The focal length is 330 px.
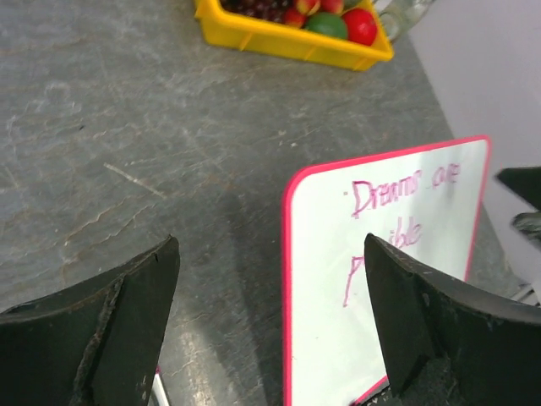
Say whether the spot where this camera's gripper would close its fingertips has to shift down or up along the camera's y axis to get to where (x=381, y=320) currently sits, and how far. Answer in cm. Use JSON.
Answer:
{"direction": "down", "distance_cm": 2.4}

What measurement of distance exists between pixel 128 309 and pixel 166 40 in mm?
422

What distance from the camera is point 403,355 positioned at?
0.104 meters

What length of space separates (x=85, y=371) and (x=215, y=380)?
28.1 cm

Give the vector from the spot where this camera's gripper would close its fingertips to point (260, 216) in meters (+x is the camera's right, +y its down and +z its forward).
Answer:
(-0.016, -0.004, 0.264)

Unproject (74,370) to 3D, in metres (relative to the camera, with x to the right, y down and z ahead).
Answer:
(-0.044, 0.037, 0.072)

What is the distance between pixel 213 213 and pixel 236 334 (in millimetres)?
134

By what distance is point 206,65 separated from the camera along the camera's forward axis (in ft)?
1.475

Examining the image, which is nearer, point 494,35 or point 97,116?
point 97,116

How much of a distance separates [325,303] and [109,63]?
13.81 inches

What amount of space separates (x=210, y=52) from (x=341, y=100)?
0.245 metres

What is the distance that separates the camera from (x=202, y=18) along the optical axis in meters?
0.448

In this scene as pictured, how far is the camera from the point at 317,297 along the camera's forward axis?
27.6cm

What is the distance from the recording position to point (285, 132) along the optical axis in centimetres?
48.5

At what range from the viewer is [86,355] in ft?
0.250

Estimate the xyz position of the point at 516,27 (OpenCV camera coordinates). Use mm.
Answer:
(504, -370, 688)

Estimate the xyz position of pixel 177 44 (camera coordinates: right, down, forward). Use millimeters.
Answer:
(-130, -210, 434)

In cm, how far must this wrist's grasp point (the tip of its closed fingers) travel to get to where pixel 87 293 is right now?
7.8

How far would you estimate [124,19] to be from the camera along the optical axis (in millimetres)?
404

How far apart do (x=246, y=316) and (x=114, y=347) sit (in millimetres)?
285

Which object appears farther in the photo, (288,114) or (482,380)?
(288,114)

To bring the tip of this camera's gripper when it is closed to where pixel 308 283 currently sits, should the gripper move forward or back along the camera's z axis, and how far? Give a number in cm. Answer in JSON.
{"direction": "forward", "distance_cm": 11.6}

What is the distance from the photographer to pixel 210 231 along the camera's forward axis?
1.220 ft

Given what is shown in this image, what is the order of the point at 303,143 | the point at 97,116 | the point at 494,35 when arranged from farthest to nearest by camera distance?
1. the point at 494,35
2. the point at 303,143
3. the point at 97,116

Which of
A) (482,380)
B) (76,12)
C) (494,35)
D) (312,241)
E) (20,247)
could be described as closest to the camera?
(482,380)

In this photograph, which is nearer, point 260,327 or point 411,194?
point 411,194

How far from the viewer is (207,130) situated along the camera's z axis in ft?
1.361
